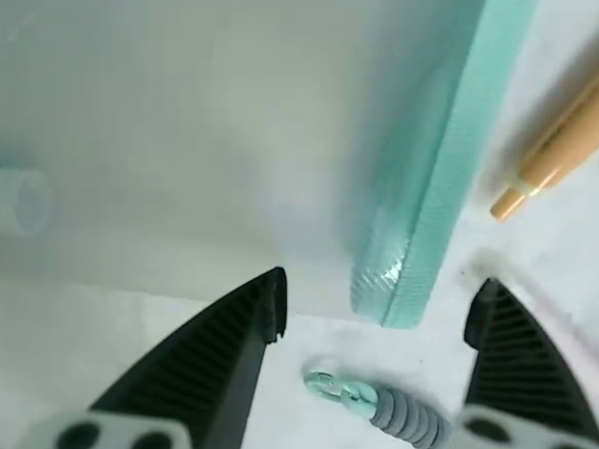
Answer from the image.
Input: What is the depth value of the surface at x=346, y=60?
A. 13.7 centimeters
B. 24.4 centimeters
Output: A.
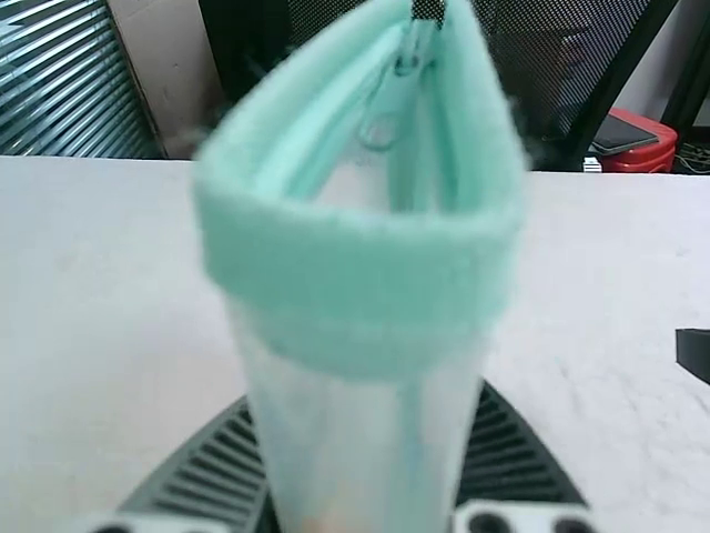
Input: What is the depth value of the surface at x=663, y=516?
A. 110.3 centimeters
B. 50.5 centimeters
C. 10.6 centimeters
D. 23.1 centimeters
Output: D.
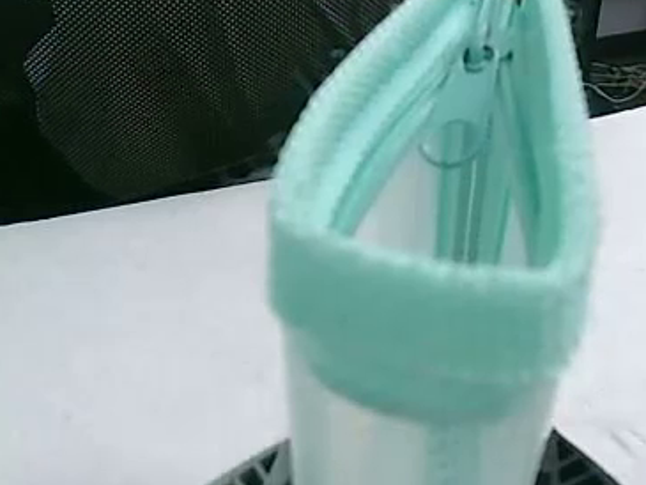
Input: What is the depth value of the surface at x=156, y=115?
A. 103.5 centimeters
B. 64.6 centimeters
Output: B.
